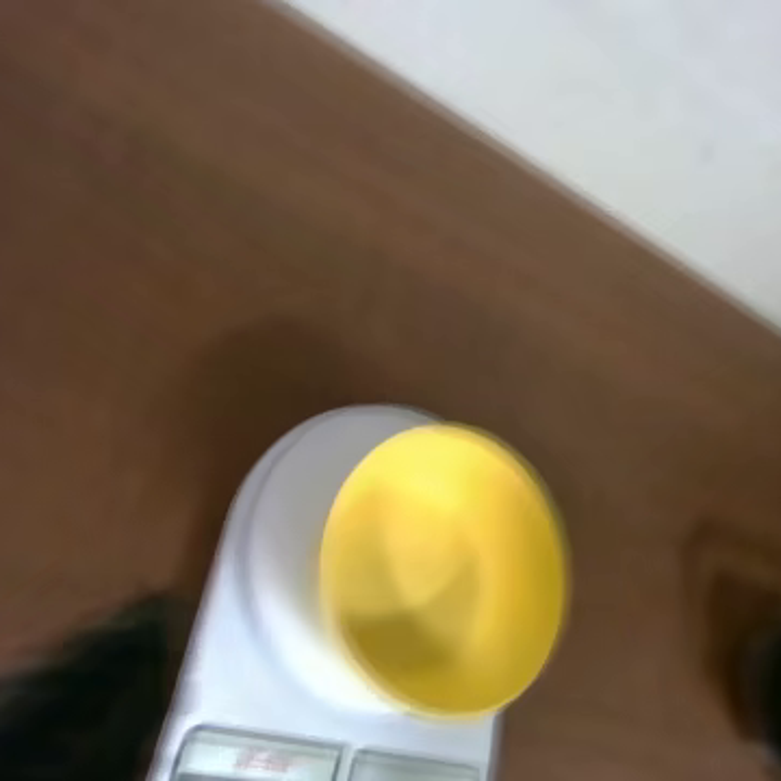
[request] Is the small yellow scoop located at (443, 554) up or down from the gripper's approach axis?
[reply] In gripper coordinates, pointing straight at the small yellow scoop located at (443, 554) requires the gripper to move down.
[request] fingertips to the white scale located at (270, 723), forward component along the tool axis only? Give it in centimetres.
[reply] 12.8 cm along the approach axis.
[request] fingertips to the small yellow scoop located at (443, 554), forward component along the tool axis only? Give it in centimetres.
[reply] 20.1 cm along the approach axis.
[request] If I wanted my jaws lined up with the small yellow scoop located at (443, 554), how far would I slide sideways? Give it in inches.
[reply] Roughly 0.7 in to the left for the small yellow scoop located at (443, 554).
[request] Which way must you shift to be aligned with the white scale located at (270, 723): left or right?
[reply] That's left.
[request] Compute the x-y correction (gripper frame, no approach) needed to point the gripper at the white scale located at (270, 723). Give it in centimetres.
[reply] The alignment correction needed for the white scale located at (270, 723) in the gripper frame is 8.6 cm to the left and 17.8 cm down.
